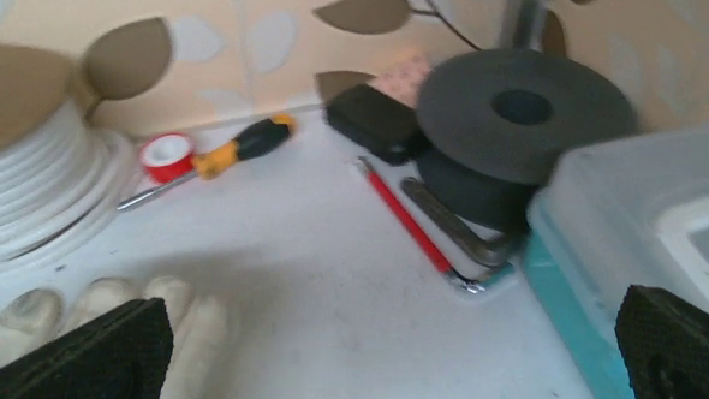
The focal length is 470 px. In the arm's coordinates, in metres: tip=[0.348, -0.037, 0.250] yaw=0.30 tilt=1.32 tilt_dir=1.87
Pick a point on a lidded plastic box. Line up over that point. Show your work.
Lidded plastic box: at (649, 230)
Where the gripper would land: below the picture
Gap right in the picture ≈ 0.143 m
Gap up in the picture ≈ 0.115 m
Picture right, in the arm's axes = (cos(yaw), sin(yaw)) = (cos(0.30), sin(0.30)) = (0.955, 0.296)
Picture up, in the arm's axes = (-sin(yaw), cos(yaw)) = (-0.296, 0.955)
Move = gap right * picture right + gap up * picture up = 0.143 * (0.955, 0.296) + 0.115 * (-0.296, 0.955) = (0.103, 0.152) m
Goal = tip + move = (0.348, -0.037) + (0.103, 0.152) = (0.451, 0.115) m
Distance to move = sqrt(0.103^2 + 0.152^2) = 0.184 m
Lined up already (within 0.02 m)? 0.184 >= 0.02, so no
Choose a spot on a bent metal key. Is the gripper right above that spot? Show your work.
Bent metal key: at (451, 230)
Where the gripper would land: below the picture
Gap right in the picture ≈ 0.052 m
Gap up in the picture ≈ 0.207 m
Picture right, in the arm's axes = (cos(yaw), sin(yaw)) = (cos(0.30), sin(0.30)) = (0.955, 0.296)
Picture up, in the arm's axes = (-sin(yaw), cos(yaw)) = (-0.296, 0.955)
Move = gap right * picture right + gap up * picture up = 0.052 * (0.955, 0.296) + 0.207 * (-0.296, 0.955) = (-0.012, 0.213) m
Goal = tip + move = (0.348, -0.037) + (-0.012, 0.213) = (0.336, 0.176) m
Distance to move = sqrt((-0.012)^2 + 0.213^2) = 0.213 m
Lined up (within 0.02 m)? 0.213 >= 0.02, so no
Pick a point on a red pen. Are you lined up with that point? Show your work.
Red pen: at (403, 210)
Where the gripper would land: below the picture
Gap right in the picture ≈ 0.012 m
Gap up in the picture ≈ 0.230 m
Picture right, in the arm's axes = (cos(yaw), sin(yaw)) = (cos(0.30), sin(0.30)) = (0.955, 0.296)
Picture up, in the arm's axes = (-sin(yaw), cos(yaw)) = (-0.296, 0.955)
Move = gap right * picture right + gap up * picture up = 0.012 * (0.955, 0.296) + 0.230 * (-0.296, 0.955) = (-0.057, 0.223) m
Goal = tip + move = (0.348, -0.037) + (-0.057, 0.223) = (0.291, 0.186) m
Distance to move = sqrt((-0.057)^2 + 0.223^2) = 0.230 m
Lined up (within 0.02 m)? 0.230 >= 0.02, so no
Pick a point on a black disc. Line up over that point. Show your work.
Black disc: at (523, 114)
Where the gripper would land: below the picture
Gap right in the picture ≈ 0.128 m
Gap up in the picture ≈ 0.311 m
Picture right, in the arm's axes = (cos(yaw), sin(yaw)) = (cos(0.30), sin(0.30)) = (0.955, 0.296)
Picture up, in the arm's axes = (-sin(yaw), cos(yaw)) = (-0.296, 0.955)
Move = gap right * picture right + gap up * picture up = 0.128 * (0.955, 0.296) + 0.311 * (-0.296, 0.955) = (0.030, 0.335) m
Goal = tip + move = (0.348, -0.037) + (0.030, 0.335) = (0.378, 0.298) m
Distance to move = sqrt(0.030^2 + 0.335^2) = 0.336 m
Lined up already (within 0.02 m)? 0.336 >= 0.02, so no
